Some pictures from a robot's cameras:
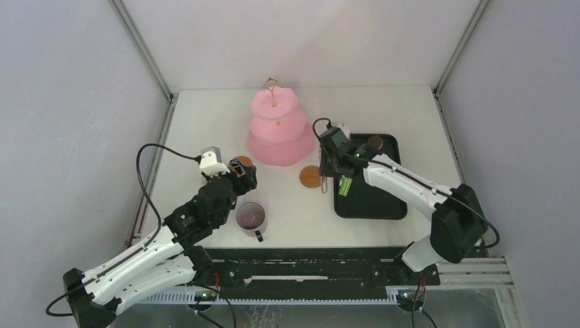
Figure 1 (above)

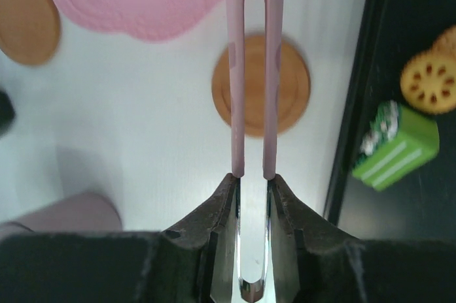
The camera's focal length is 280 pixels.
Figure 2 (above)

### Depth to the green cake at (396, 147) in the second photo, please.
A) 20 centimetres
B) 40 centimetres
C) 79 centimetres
A

